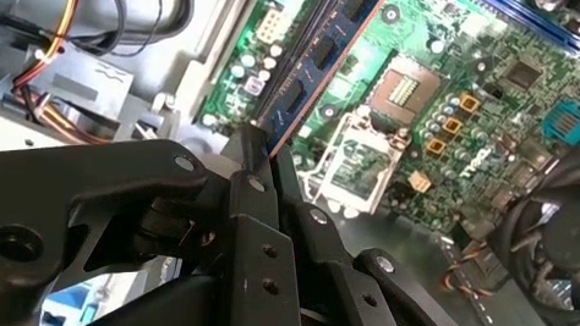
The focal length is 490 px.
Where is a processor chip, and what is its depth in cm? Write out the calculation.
Position in the image: (406, 86)
Edges: (389, 118), (419, 65)
Size in pixels = √((419 − 389)² + (118 − 65)²) = 61 px
Physical size ≈ 4.1 cm
Depth = focal length × physical size / size in pixels = 490 × 4.1 / 61 = 32.9 cm
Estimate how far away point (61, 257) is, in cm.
7.0
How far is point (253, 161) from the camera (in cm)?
14.0
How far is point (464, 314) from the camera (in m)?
0.320
